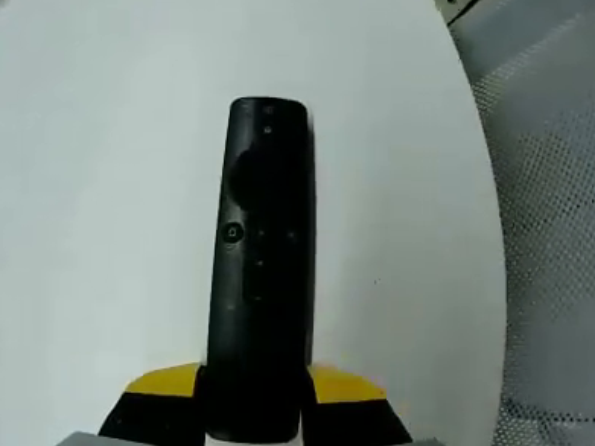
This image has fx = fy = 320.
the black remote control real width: 3.7 cm.
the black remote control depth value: 10.2 cm.
